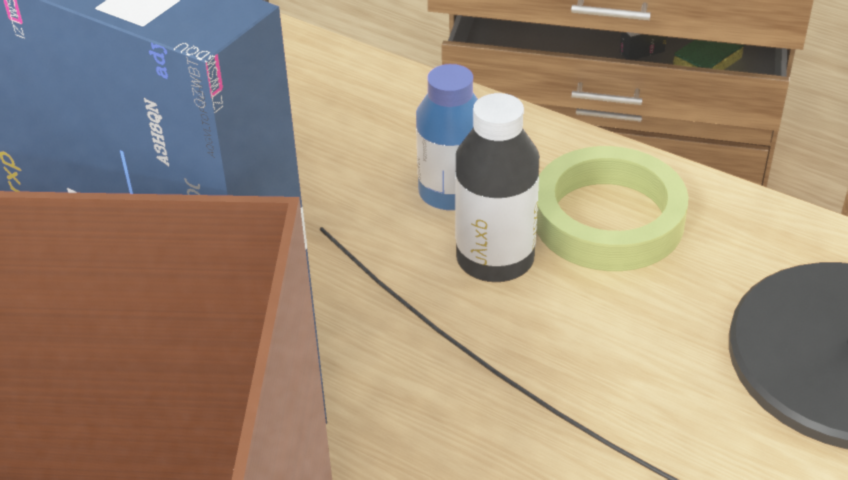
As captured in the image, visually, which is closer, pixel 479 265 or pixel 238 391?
pixel 238 391

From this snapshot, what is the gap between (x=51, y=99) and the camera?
600mm

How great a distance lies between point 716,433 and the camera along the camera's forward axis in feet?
2.392

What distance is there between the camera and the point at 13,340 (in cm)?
62.1

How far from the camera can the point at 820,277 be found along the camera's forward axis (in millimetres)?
802

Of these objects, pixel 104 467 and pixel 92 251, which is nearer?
pixel 92 251

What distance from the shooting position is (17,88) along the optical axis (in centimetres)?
61.1

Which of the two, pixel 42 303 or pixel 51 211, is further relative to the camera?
pixel 42 303

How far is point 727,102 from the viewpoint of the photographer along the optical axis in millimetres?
2038

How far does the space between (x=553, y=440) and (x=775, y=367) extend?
140 millimetres

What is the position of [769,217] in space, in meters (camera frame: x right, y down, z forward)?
(0.237, -0.015, 0.866)

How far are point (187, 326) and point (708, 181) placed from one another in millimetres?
435

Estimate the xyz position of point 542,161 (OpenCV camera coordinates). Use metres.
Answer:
(0.086, -0.057, 0.916)

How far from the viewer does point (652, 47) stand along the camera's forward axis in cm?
220.5

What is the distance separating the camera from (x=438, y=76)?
83.2 cm

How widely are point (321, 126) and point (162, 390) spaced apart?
35.6cm

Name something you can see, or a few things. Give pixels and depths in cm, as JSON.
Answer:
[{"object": "bottle", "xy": [443, 132], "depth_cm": 83.4}]

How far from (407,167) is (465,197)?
0.442 ft
